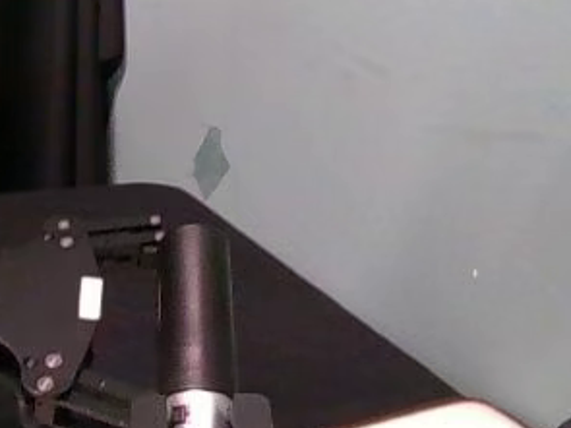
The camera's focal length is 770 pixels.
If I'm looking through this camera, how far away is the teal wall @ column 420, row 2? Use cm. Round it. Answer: 52 cm
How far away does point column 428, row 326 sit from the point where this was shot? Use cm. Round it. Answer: 55 cm
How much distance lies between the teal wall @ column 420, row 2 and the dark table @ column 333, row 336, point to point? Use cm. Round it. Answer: 24 cm
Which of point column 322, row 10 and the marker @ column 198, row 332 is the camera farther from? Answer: point column 322, row 10
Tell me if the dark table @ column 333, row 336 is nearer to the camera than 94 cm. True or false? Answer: true
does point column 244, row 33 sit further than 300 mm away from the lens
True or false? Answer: true
